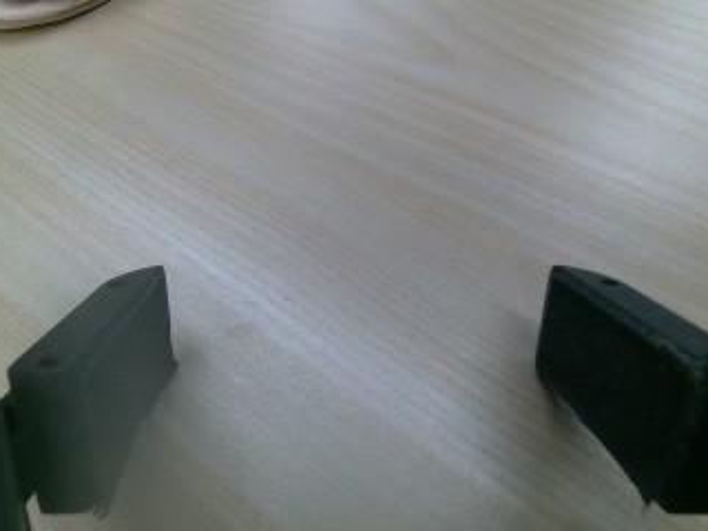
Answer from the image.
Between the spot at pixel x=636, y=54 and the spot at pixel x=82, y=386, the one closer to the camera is the spot at pixel x=82, y=386.
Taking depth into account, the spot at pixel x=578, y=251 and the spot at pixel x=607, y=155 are 0.034 m apart.
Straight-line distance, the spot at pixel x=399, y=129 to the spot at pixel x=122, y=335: 0.096 m.
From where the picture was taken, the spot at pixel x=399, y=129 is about 0.137 m away.
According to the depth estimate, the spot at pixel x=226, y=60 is 0.147 m from the camera.
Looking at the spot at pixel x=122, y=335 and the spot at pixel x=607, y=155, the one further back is the spot at pixel x=607, y=155.
